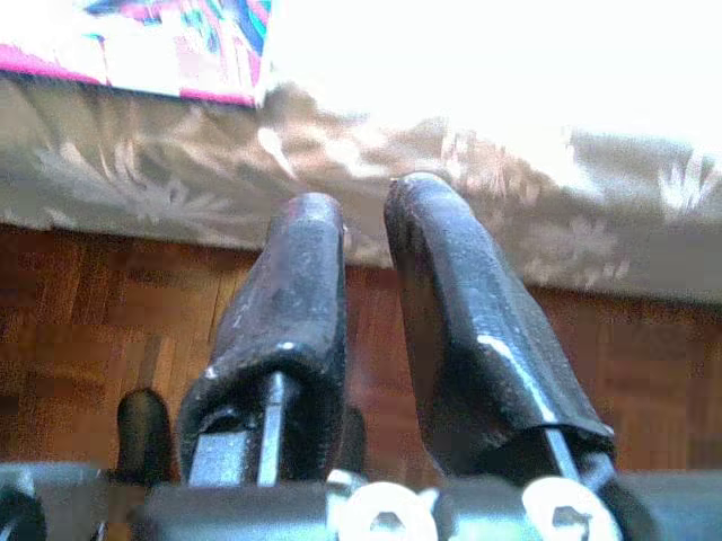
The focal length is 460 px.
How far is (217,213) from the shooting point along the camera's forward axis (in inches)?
18.02

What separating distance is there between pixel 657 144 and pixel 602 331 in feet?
1.53

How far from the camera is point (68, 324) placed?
73.6 centimetres

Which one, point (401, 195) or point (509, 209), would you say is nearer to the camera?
point (401, 195)

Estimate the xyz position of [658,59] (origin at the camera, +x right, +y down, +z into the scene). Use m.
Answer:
(0.197, -0.134, 0.297)

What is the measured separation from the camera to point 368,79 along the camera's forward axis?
310mm

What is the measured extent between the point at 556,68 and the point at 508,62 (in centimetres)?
3.2

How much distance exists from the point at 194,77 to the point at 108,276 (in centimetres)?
55.9

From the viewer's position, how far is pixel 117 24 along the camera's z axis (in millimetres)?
298

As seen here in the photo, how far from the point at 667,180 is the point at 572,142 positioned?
88 mm

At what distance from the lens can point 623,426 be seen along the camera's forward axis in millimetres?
689

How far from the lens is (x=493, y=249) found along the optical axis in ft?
0.23

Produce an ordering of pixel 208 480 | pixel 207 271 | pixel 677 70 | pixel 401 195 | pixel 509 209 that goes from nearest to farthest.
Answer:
pixel 208 480 → pixel 401 195 → pixel 677 70 → pixel 509 209 → pixel 207 271

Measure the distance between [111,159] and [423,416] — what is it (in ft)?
1.26

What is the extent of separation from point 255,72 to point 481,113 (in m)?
0.15

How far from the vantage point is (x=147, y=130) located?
33.4cm

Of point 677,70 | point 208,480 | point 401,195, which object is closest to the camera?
point 208,480

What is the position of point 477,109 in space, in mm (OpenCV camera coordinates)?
(82, -106, 314)

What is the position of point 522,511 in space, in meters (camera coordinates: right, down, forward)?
(0.020, 0.030, 0.054)

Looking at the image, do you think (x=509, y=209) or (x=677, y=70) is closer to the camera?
(x=677, y=70)

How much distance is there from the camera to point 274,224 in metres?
0.08

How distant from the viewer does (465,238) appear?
0.231 feet
